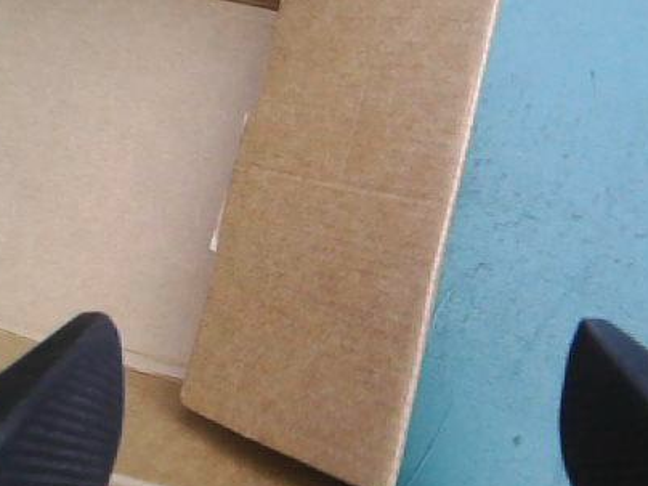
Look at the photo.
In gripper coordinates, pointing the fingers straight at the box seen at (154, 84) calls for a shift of 8.9 centimetres left and 2.7 centimetres down.
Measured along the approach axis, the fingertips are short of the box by 27.0 centimetres.
